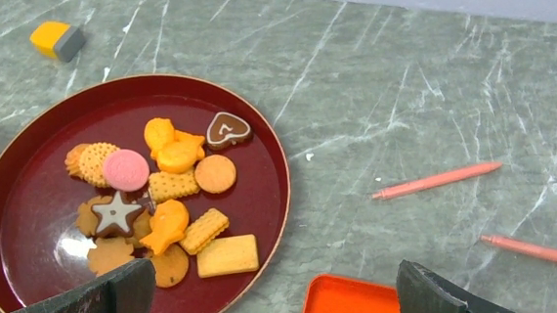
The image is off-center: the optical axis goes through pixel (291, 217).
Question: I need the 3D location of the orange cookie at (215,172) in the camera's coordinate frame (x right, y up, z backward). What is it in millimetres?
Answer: [-76, 45, -429]

